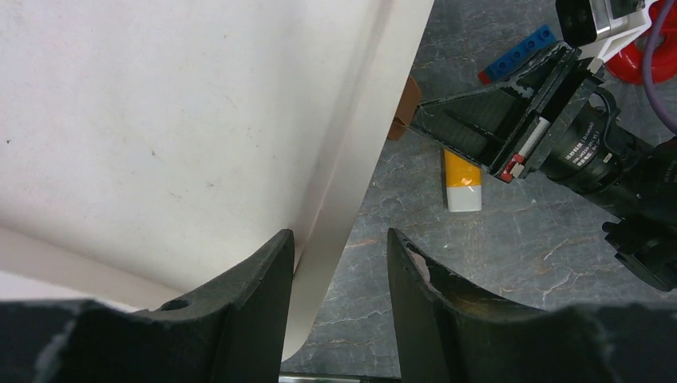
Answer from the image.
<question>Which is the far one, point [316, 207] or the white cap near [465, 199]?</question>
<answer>The white cap near [465, 199].</answer>
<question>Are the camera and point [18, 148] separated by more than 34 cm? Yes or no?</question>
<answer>No.</answer>
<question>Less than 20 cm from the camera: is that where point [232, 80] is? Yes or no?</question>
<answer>Yes.</answer>
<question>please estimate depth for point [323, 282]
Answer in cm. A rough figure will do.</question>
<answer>14 cm.</answer>
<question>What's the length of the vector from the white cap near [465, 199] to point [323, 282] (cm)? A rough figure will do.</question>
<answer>26 cm.</answer>
